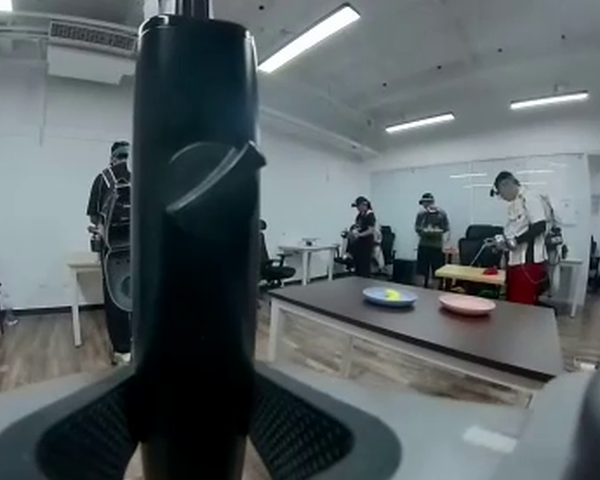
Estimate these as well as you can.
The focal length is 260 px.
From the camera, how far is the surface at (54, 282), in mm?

About 1953 mm.

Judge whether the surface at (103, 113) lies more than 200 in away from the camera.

No

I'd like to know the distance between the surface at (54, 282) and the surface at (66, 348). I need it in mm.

It's about 1021 mm.

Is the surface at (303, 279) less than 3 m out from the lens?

No

